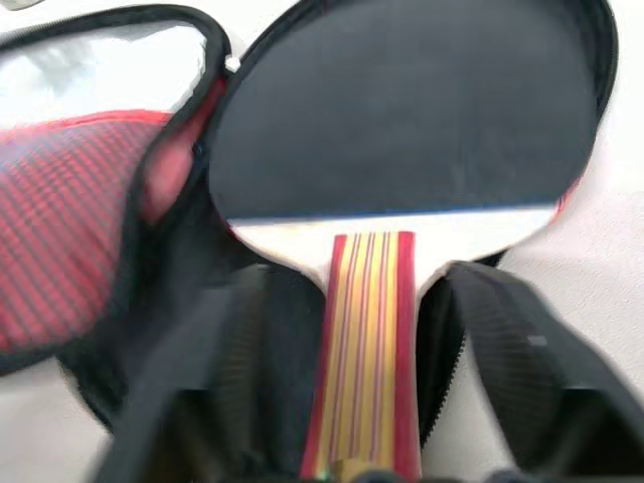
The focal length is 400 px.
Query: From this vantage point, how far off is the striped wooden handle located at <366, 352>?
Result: about 0.104m
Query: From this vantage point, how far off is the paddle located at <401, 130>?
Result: about 0.166m
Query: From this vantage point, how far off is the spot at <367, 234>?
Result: about 0.135m
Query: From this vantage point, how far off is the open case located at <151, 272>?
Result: about 0.174m
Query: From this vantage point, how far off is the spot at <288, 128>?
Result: about 0.185m
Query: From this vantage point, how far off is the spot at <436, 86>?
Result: about 0.172m
